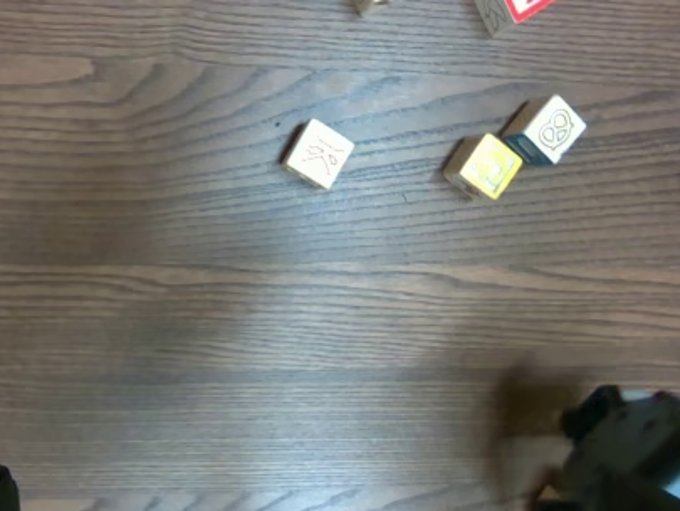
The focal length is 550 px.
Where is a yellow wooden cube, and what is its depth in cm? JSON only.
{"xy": [482, 167], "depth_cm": 32.7}
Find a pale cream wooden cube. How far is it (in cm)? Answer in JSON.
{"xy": [321, 150], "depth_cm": 31.4}
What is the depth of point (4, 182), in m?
0.32
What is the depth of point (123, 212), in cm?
33.6
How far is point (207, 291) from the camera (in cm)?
35.3
